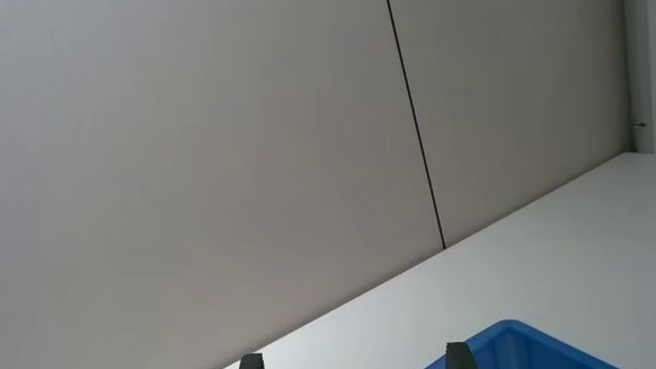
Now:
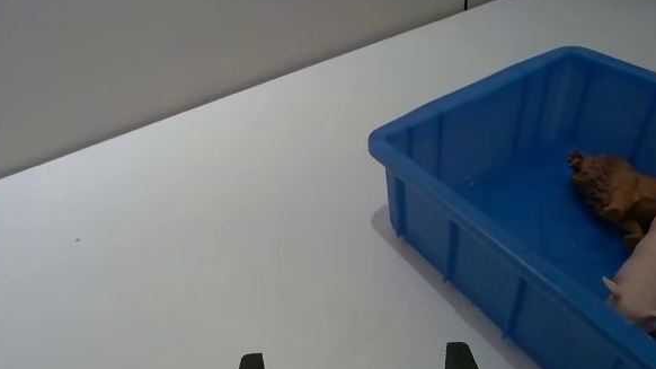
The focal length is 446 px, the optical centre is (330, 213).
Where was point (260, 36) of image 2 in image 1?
[266, 304]
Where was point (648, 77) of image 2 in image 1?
[571, 354]
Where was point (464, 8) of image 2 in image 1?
[443, 247]
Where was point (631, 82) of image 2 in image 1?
[560, 357]
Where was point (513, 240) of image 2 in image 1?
out of view
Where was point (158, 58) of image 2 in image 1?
[180, 336]
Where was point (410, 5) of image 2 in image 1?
[394, 254]
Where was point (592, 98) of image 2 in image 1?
[537, 364]
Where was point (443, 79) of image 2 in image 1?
[424, 328]
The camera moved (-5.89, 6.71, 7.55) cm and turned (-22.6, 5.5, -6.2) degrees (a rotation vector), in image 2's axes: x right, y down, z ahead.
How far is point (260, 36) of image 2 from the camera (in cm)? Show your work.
Same point in image 1: (266, 304)
Lens distortion: small
With the camera's turn undone = (266, 304) rotated by (22.6, -5.5, 6.2) degrees = (221, 116)
Parallax in y = 116 − 36 = 80 px
Pixels from centre = 116 − 213 = -97 px
Depth = (focal length × move down − pixels from centre × move ahead) ÷ parallax = (446 × 6.71 − (-97) × 7.55) ÷ 80 = (2992.66 − (-732.35)) ÷ 80 = 3725.01 ÷ 80 = 46.6 cm
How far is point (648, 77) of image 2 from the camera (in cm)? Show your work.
Same point in image 1: (571, 354)
Lens distortion: small
With the camera's turn undone = (571, 354) rotated by (22.6, -5.5, 6.2) degrees = (502, 192)
Parallax in x = 502 − 648 = -146 px
Pixels from centre = 502 − 330 = 172 px
Depth = (focal length × move right − pixels from centre × move ahead) ÷ parallax = (446 × (-5.89) − 172 × 7.55) ÷ (-146) = (-2626.94 − 1298.6) ÷ (-146) = -3925.54 ÷ (-146) = 26.9 cm
